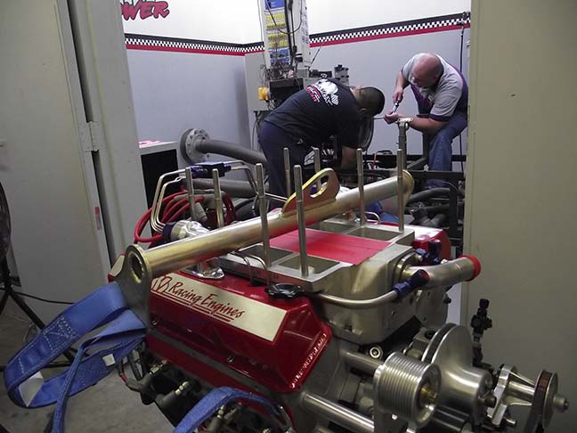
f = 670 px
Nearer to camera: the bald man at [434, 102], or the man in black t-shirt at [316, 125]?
It looks like the man in black t-shirt is nearer.
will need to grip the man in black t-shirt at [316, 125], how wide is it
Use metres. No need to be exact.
It measures about 0.50 metres.
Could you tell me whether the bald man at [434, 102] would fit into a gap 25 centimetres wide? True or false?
False.
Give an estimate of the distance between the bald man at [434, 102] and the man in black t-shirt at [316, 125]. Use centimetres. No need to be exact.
100 centimetres or so.
